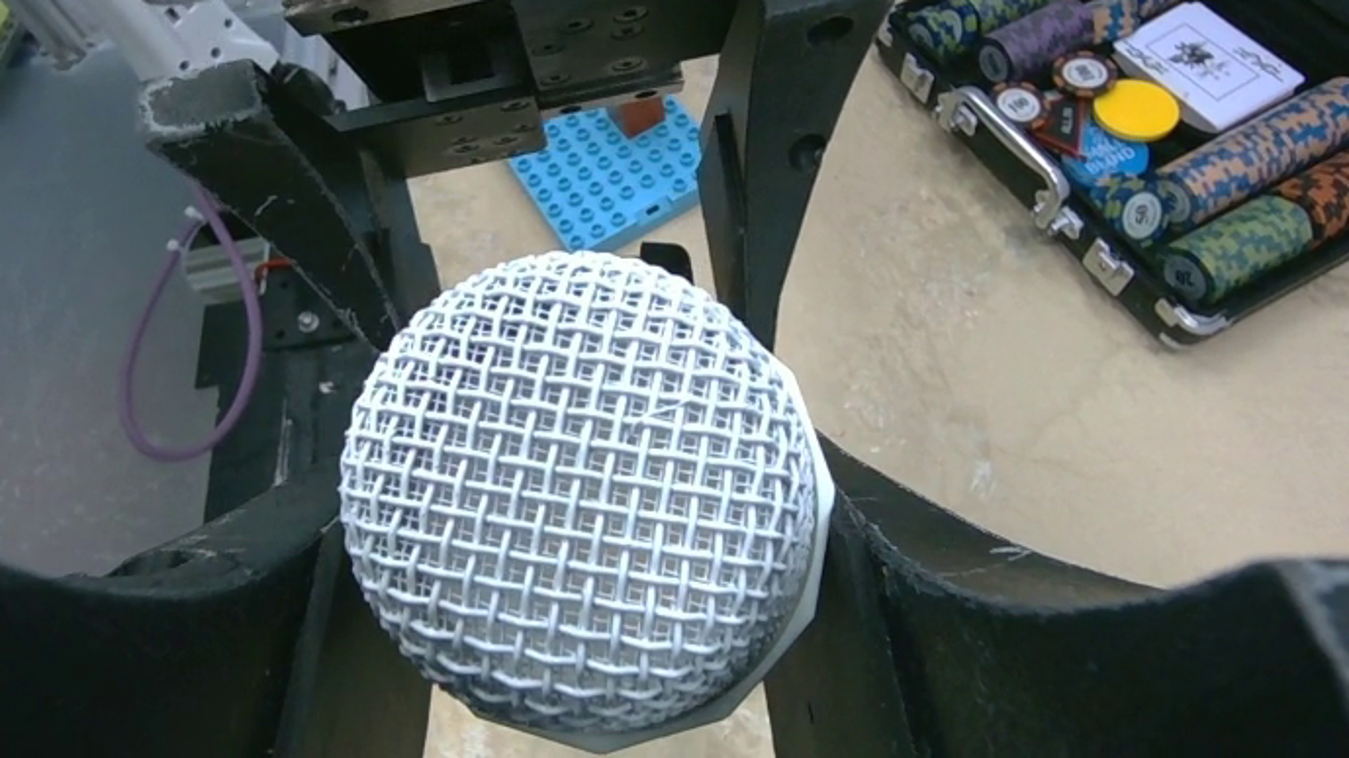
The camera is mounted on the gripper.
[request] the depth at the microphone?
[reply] ~8.5 cm
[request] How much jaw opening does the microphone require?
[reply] ~5.2 cm
